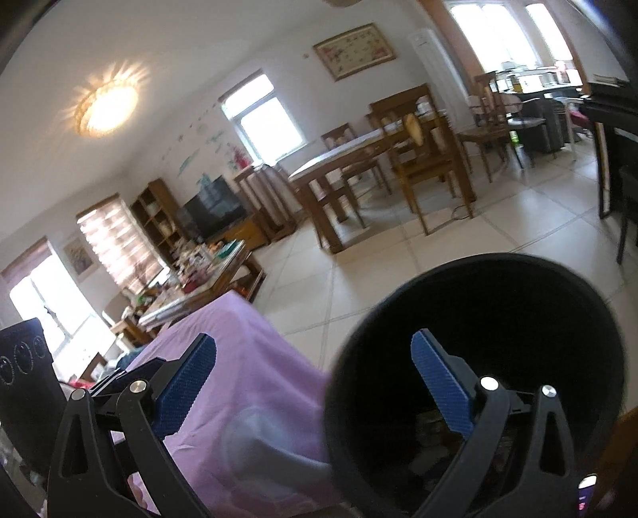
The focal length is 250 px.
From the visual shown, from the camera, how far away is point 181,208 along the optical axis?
358.5 cm

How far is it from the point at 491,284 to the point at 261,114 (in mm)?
3545

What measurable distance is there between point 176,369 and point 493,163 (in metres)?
2.822

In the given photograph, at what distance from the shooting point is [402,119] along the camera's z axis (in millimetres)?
1231

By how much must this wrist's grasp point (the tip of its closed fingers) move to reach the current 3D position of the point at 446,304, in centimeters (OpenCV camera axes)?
(14.8, 0.6, 11.6)

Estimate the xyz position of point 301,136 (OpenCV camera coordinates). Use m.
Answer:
(-0.158, -1.732, 2.959)

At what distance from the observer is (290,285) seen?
204.3cm

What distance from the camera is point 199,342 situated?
9.6 centimetres

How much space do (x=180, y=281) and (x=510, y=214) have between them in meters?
2.916

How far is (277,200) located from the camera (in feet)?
10.904

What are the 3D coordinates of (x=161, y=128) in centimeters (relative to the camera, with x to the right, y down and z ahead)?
(-253.6, -229.9, 304.1)

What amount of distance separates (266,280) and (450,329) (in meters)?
2.234

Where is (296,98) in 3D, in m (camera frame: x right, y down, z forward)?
(-0.230, -2.215, 2.690)

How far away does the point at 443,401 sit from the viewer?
7.3cm

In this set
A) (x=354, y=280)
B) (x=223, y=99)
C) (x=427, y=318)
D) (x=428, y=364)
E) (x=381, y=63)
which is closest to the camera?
(x=428, y=364)

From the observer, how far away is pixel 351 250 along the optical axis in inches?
78.44

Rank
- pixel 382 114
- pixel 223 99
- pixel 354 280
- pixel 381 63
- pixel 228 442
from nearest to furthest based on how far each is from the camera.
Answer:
1. pixel 228 442
2. pixel 382 114
3. pixel 354 280
4. pixel 381 63
5. pixel 223 99

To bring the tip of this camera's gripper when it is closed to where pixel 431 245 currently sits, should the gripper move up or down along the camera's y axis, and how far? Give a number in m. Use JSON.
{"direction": "up", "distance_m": 0.171}

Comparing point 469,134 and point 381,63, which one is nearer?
point 469,134

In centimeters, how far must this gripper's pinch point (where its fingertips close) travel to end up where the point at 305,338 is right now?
132.7

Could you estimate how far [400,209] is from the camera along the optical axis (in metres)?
2.121

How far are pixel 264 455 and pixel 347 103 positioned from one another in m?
3.375

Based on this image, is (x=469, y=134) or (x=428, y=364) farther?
(x=469, y=134)

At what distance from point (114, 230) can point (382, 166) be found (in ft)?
14.067

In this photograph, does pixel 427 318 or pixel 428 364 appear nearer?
pixel 428 364

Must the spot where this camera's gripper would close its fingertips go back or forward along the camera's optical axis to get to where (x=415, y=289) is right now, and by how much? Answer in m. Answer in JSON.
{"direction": "forward", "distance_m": 0.118}

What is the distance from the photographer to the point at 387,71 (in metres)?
2.292
